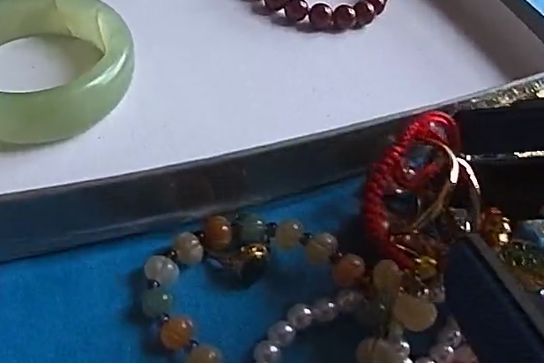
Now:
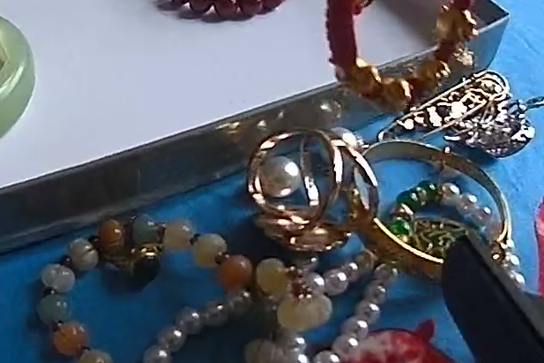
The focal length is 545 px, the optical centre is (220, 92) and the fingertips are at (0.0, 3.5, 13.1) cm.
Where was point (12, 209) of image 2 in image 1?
[113, 199]
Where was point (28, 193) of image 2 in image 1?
[135, 184]
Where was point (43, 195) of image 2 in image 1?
[149, 187]
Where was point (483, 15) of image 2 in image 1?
out of view
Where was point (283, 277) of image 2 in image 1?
[397, 279]
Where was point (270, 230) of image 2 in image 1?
[379, 235]
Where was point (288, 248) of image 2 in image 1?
[397, 253]
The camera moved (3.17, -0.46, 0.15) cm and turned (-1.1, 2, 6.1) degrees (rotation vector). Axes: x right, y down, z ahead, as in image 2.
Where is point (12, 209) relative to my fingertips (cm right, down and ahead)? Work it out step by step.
In image 1: (113, 199)
Lens distortion: too large to triangulate
Depth by eye ≈ 14.5 cm
Right of the camera ≈ -5.9 cm
Down from the camera ≈ 3.3 cm
From the fingertips = (right, down, depth) - fingertips = (-5.9, 3.3, 14.5) - (0.0, 3.5, 13.1) = (-5.9, -0.2, 1.4) cm
Between the fingers? no
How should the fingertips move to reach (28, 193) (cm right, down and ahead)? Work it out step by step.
In image 1: (135, 184)
Lens distortion: too large to triangulate
Depth by eye ≈ 14.4 cm
Right of the camera ≈ -5.4 cm
Down from the camera ≈ 2.8 cm
From the fingertips = (right, down, depth) - fingertips = (-5.4, 2.8, 14.4) - (0.0, 3.5, 13.1) = (-5.4, -0.7, 1.3) cm
Between the fingers? no
